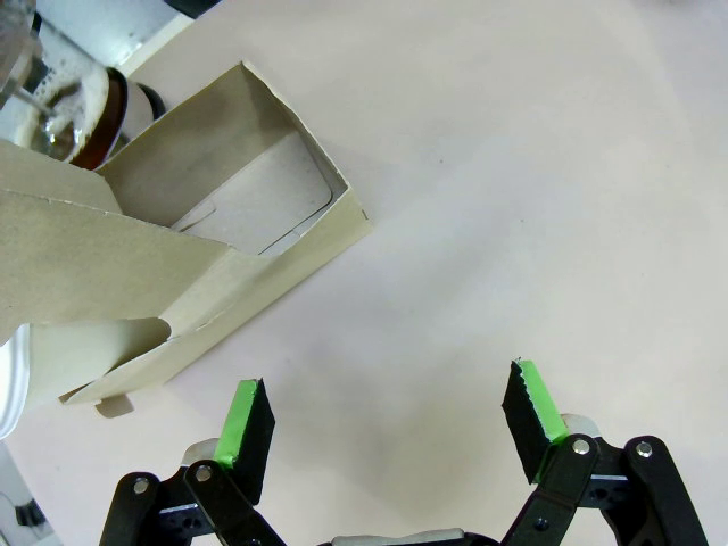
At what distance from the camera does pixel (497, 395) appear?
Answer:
Approximately 227 mm.
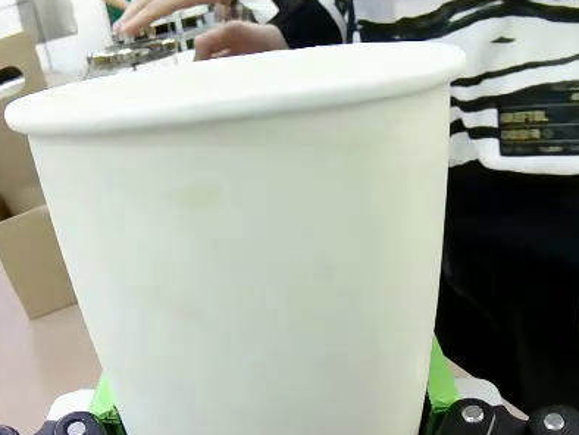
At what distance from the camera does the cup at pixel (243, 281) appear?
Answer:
Approximately 71 mm.
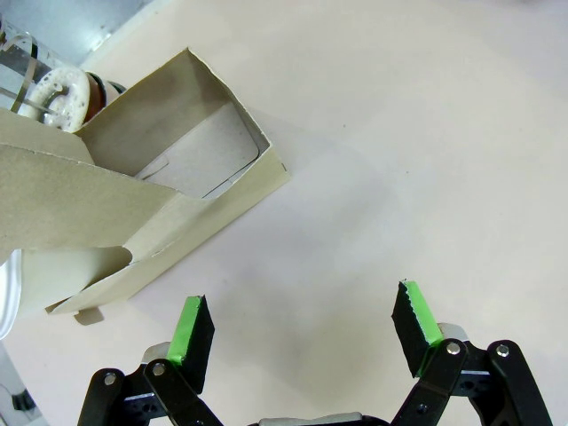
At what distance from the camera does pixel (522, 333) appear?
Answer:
Approximately 207 mm.
